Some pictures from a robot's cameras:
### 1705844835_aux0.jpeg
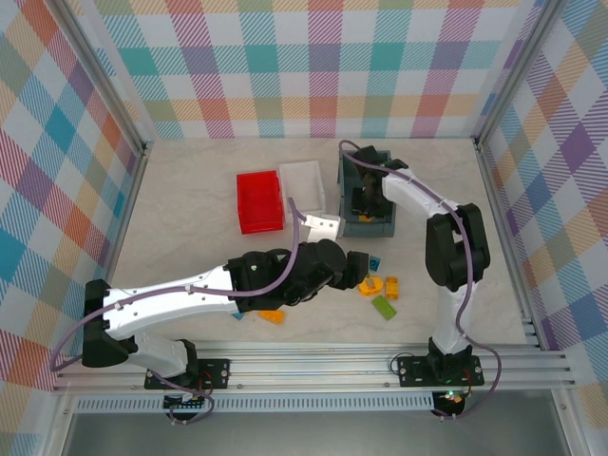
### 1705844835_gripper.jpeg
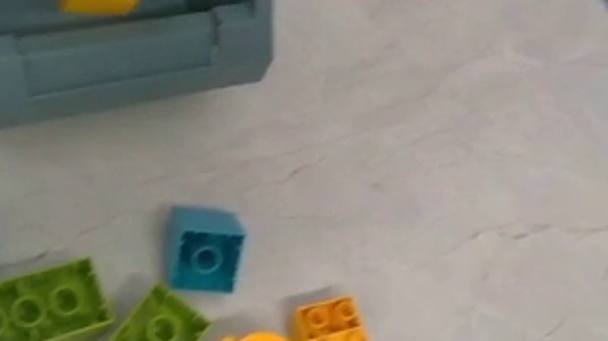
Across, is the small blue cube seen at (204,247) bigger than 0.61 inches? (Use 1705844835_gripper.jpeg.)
yes
